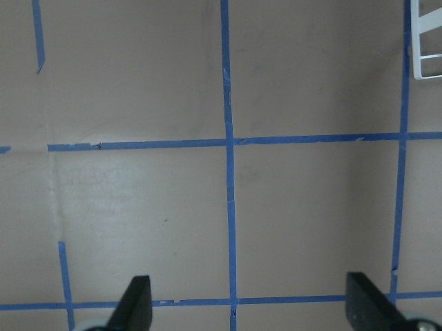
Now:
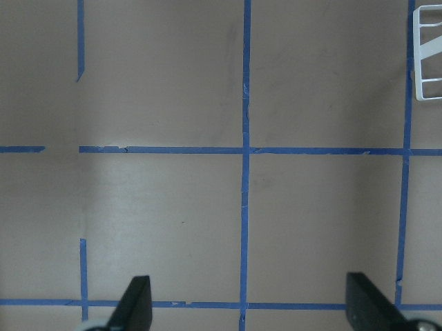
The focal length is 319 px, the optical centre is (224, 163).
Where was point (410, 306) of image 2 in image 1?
[406, 295]
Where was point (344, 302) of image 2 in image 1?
[337, 294]
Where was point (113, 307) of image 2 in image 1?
[101, 308]
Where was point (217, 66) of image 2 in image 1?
[193, 49]
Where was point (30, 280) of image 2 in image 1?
[10, 286]
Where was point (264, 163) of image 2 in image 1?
[250, 154]
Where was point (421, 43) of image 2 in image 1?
[420, 15]
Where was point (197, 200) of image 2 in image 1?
[180, 197]
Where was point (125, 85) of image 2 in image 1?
[92, 75]
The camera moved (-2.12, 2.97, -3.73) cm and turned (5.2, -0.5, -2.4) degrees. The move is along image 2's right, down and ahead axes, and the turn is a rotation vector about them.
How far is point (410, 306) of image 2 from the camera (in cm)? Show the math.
In image 1: (406, 295)
Lens distortion: small
With the camera's turn undone = (406, 295) rotated by (-5.2, 0.5, 2.4) degrees = (411, 339)
Disparity in y = 339 - 306 = 33 px
Pixels from centre = 339 - 163 = 176 px
Depth = (focal length × move down - pixels from centre × move ahead) / disparity = (319 × 2.97 - 176 × (-3.73)) / 33 = (947.43 - (-656.48)) / 33 = 1603.91 / 33 = 48.6 cm
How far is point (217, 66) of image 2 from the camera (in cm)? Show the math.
In image 1: (193, 49)
Lens distortion: small
With the camera's turn undone = (193, 49) rotated by (-5.2, 0.5, 2.4) degrees = (201, 80)
Disparity in x = 201 - 217 = -16 px
Pixels from centre = 201 - 224 = -23 px
Depth = (focal length × move right - pixels from centre × move ahead) / disparity = (319 × (-2.12) - (-23) × (-3.73)) / (-16) = (-676.28 - 85.79) / (-16) = -762.07 / (-16) = 47.6 cm
